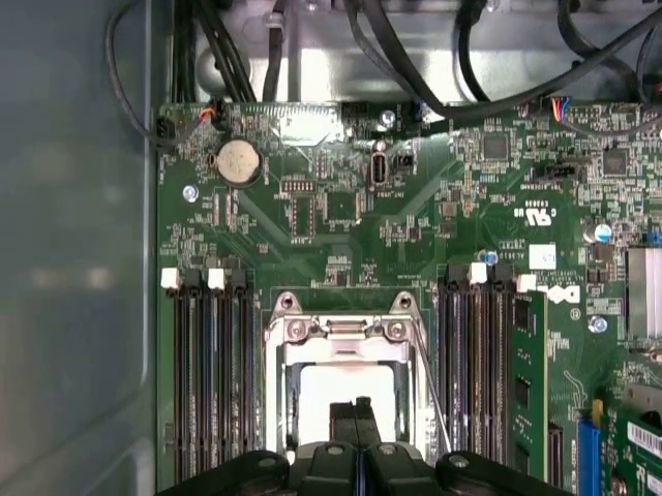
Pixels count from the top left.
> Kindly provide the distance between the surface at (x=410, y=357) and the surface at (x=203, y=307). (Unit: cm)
Around 9.9 centimeters
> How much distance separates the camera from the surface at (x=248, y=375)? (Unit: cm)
Around 19.3 centimeters
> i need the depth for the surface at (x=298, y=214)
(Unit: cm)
Around 19.6 centimeters
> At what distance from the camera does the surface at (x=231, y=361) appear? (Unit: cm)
Around 19.3 centimeters
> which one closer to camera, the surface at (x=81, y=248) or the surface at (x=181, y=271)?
The surface at (x=81, y=248)
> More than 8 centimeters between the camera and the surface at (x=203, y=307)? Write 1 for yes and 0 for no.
1
